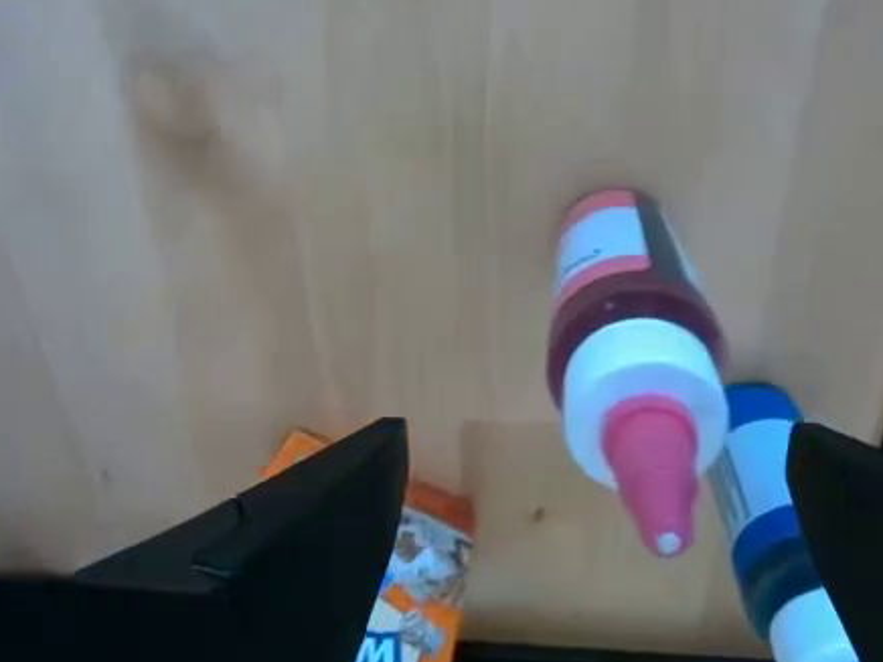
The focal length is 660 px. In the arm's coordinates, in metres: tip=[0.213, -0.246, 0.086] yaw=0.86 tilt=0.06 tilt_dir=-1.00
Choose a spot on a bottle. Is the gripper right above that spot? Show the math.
Bottle: at (634, 351)
Where the gripper would land: (595, 448)
Offset right in the picture ≈ 0.007 m
Offset up in the picture ≈ 0.017 m
Picture right, in the arm's axes = (cos(yaw), sin(yaw)) = (cos(0.86), sin(0.86)) = (0.652, 0.758)
Picture up, in the arm's axes = (-sin(yaw), cos(yaw)) = (-0.758, 0.652)
Move = offset right × picture right + offset up × picture up = 0.007 × (0.652, 0.758) + 0.017 × (-0.758, 0.652) = (-0.008, 0.016) m
Target = tip + move = (0.213, -0.246) + (-0.008, 0.016) = (0.205, -0.230) m
Distance to move = √((-0.008)² + 0.016²) = 0.018 m
Lined up (within 0.02 m)? 0.018 < 0.02, so yes
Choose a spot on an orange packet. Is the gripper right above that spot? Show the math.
Orange packet: at (410, 644)
Where the gripper would land: (595, 448)
Offset right in the picture ≈ -0.045 m
Offset up in the picture ≈ -0.089 m
Picture right, in the arm's axes = (cos(yaw), sin(yaw)) = (cos(0.86), sin(0.86)) = (0.652, 0.758)
Picture up, in the arm's axes = (-sin(yaw), cos(yaw)) = (-0.758, 0.652)
Move = offset right × picture right + offset up × picture up = -0.045 × (0.652, 0.758) + (-0.089) × (-0.758, 0.652) = (0.038, -0.092) m
Target = tip + move = (0.213, -0.246) + (0.038, -0.092) = (0.251, -0.338) m
Distance to move = √(0.038² + (-0.092)²) = 0.100 m
Lined up (within 0.02 m)? 0.100 ≥ 0.02, so no
